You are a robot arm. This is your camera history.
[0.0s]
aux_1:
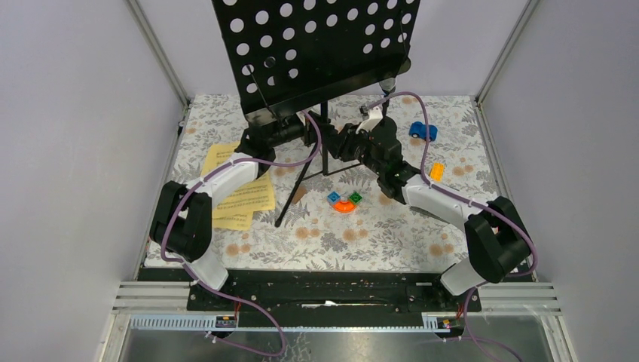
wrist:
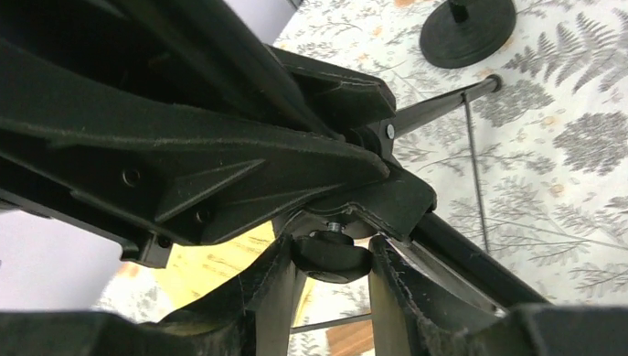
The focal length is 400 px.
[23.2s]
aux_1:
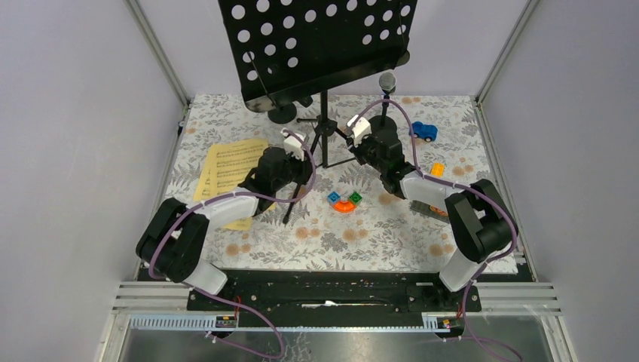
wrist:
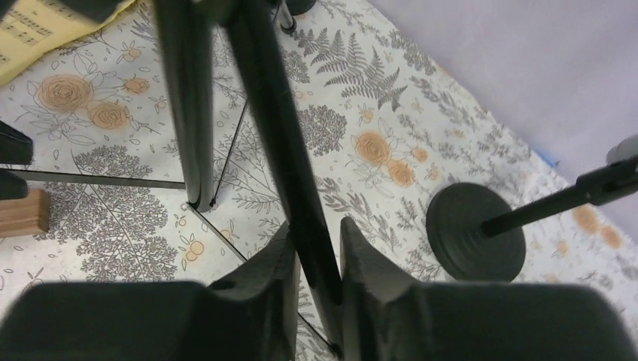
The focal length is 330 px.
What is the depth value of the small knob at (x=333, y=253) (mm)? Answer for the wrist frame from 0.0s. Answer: Looks like 130 millimeters.
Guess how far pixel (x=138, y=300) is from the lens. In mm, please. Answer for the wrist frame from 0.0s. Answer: Estimated at 589 millimeters.
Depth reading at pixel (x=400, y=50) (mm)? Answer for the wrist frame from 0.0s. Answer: Looks like 526 millimeters.
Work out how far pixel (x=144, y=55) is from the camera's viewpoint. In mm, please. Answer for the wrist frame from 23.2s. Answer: About 315 millimeters from the camera.
